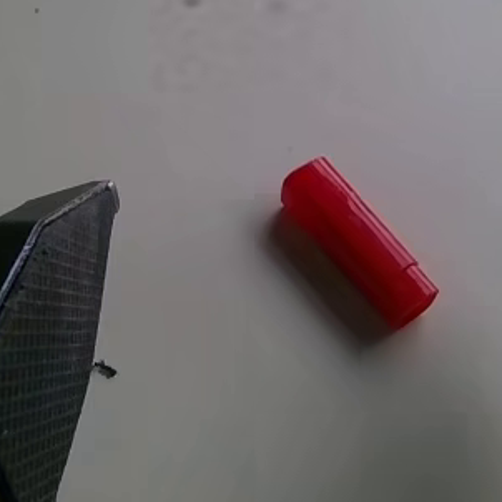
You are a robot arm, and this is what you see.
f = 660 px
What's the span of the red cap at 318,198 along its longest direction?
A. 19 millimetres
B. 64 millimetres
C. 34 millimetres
C
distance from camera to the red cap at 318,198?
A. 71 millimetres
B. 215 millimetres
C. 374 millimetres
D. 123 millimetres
D
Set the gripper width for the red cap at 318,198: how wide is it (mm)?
11 millimetres
